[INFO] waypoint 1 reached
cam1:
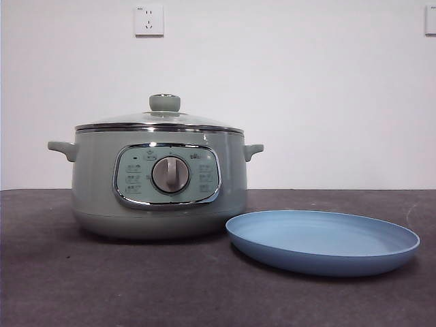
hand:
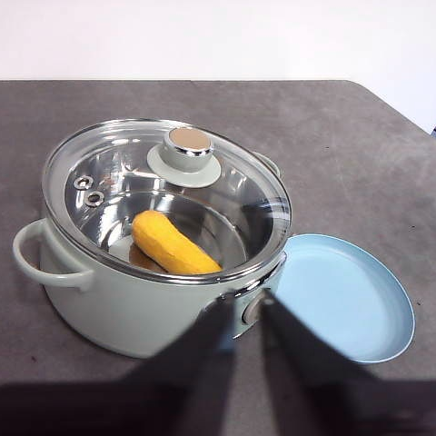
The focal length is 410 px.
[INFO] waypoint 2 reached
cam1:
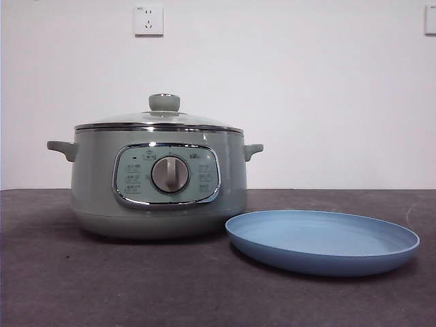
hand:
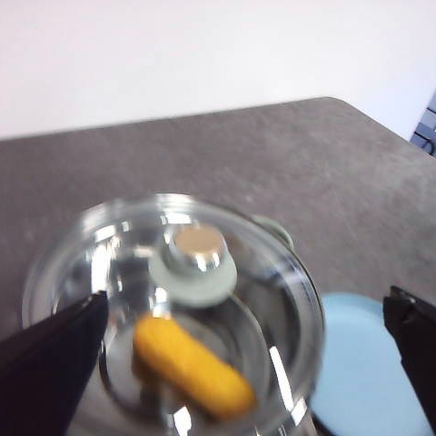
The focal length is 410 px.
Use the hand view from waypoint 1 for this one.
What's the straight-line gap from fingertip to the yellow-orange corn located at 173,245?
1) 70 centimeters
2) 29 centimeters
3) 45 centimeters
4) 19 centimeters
2) 29 centimeters
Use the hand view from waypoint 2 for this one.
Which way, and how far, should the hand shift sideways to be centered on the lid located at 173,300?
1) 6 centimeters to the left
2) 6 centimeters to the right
1) 6 centimeters to the left
